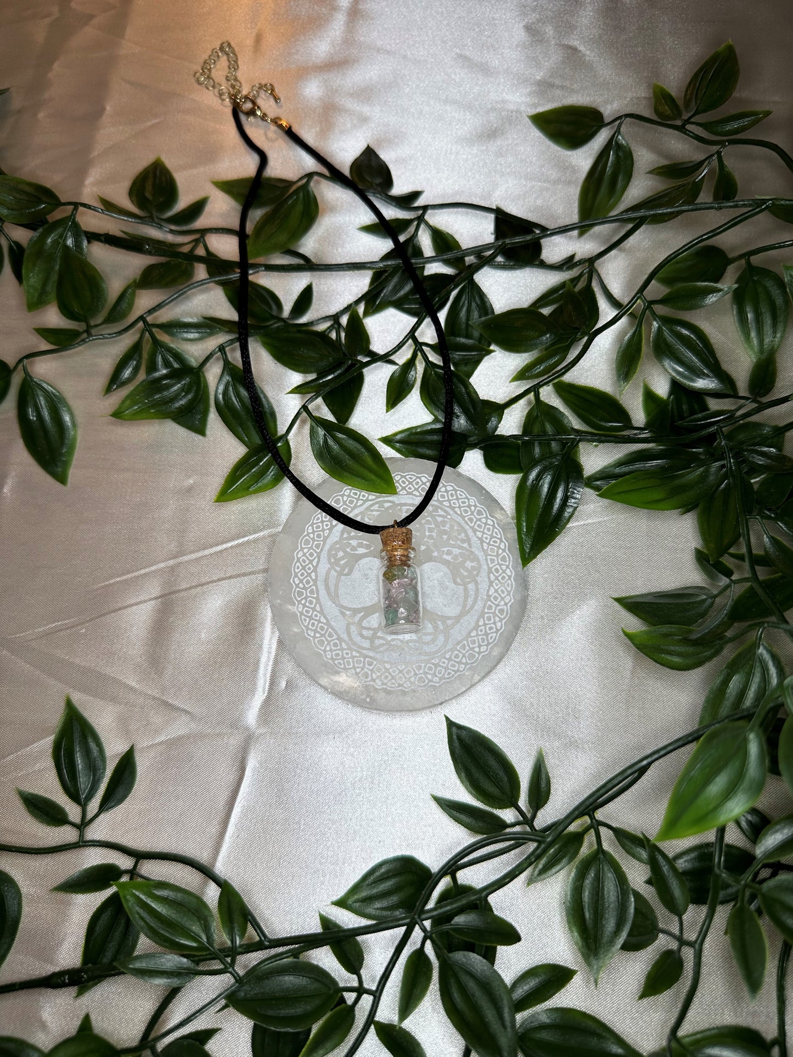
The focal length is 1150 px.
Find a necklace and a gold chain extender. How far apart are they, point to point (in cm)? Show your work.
Necklace: pixel (398, 531), depth ≈ 40.8 cm
Gold chain extender: pixel (236, 86), depth ≈ 48.2 cm
Difference in the image plane ≈ 19.8 cm
Depth difference = 48.2 - 40.8 = 7.4 cm
Total distance = √(difference in the image plane² + depth difference²) = √(19.8² + 7.4²) = 21.1 cm
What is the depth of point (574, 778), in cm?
40.1
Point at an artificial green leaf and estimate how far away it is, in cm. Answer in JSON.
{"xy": [599, 908], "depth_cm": 36.7}
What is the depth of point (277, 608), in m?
0.420
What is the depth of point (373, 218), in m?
0.469
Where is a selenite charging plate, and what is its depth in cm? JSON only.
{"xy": [352, 603], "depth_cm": 42.0}
